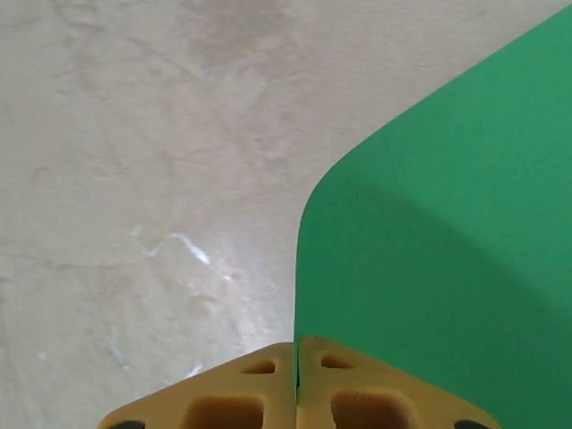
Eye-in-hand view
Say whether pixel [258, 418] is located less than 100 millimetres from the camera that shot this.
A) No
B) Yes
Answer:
B
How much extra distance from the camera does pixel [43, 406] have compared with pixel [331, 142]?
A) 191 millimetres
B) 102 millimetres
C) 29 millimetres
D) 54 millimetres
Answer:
C
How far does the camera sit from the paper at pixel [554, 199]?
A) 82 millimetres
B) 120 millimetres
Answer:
B
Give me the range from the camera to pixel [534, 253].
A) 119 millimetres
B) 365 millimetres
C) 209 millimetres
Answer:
A
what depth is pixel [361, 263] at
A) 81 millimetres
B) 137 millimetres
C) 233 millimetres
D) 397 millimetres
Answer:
B
